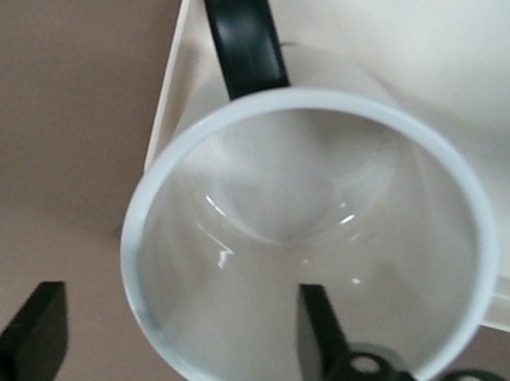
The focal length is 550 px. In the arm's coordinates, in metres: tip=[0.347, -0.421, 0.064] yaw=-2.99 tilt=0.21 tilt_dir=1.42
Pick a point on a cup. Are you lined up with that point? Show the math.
Cup: pixel (308, 246)
Spot straight below the gripper: (180, 325)
Gap right in the image: about 0.045 m
Gap up in the image: about -0.009 m (measured parallel to the ground, though from here the point appears above the landing spot)
Image right, in the arm's axes = (cos(yaw), sin(yaw)) = (cos(-2.99), sin(-2.99)) = (-0.989, -0.151)
Image up, in the arm's axes = (-sin(yaw), cos(yaw)) = (0.151, -0.989)
Move = gap right * image right + gap up * image up = 0.045 * (-0.989, -0.151) + (-0.009) * (0.151, -0.989) = (-0.046, 0.002) m
New position = tip + move = (0.347, -0.421) + (-0.046, 0.002) = (0.301, -0.419) m
Length of the move = sqrt((-0.046)^2 + 0.002^2) = 0.046 m
Lined up (within 0.02 m)? 0.046 >= 0.02, so no
